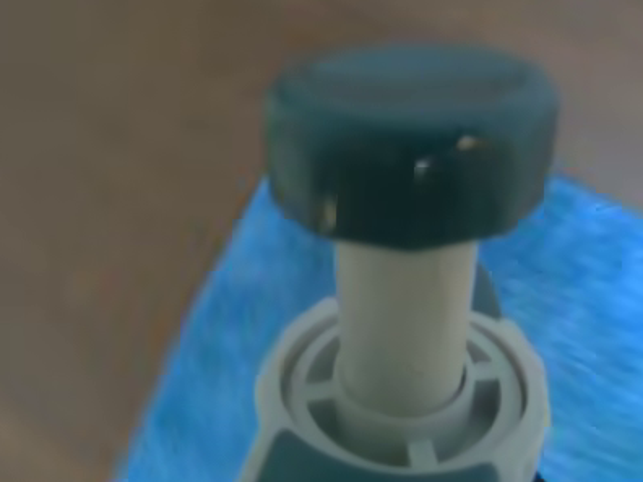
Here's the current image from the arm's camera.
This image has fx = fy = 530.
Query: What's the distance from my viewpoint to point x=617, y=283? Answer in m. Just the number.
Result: 0.226
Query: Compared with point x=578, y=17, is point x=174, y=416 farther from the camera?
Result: Yes.
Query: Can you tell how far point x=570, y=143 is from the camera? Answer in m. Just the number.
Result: 0.233
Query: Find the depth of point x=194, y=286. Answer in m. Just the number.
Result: 0.273
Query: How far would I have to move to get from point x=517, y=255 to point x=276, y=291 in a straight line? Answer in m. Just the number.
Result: 0.116
